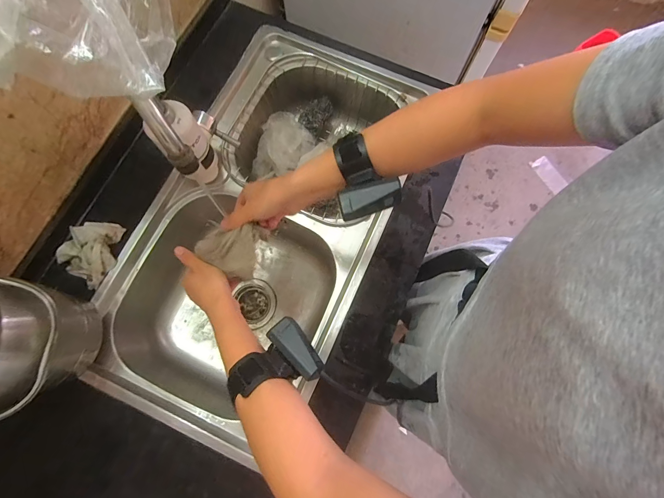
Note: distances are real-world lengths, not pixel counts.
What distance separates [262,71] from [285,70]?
0.152 feet

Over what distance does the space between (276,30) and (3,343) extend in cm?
69.9

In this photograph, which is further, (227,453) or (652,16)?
(652,16)

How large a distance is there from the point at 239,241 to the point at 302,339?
0.160 metres

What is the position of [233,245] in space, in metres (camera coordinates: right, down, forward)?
(-0.130, -0.005, 0.430)

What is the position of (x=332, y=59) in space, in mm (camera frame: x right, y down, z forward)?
(1, -395, 679)

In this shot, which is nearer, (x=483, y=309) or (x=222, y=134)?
(x=483, y=309)

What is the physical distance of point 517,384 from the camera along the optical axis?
0.645 ft

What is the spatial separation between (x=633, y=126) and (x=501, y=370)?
7.06 inches

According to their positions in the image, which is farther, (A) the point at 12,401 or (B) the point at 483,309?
(A) the point at 12,401

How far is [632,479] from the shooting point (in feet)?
0.440

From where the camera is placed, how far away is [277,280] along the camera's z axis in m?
0.732

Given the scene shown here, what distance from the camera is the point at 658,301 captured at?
161 millimetres

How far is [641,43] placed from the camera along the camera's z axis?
20.3cm

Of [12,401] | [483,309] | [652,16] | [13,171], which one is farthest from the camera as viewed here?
[652,16]

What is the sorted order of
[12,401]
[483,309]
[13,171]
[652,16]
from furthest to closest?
[652,16] → [13,171] → [12,401] → [483,309]

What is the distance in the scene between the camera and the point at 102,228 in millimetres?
548

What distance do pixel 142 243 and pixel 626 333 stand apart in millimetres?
651

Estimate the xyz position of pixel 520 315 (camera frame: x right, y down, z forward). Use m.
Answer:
(0.127, 0.045, 0.221)

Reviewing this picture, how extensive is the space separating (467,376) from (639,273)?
13.8 cm

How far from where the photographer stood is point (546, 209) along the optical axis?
26.6cm

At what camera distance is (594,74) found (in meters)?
0.222

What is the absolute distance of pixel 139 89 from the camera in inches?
6.11
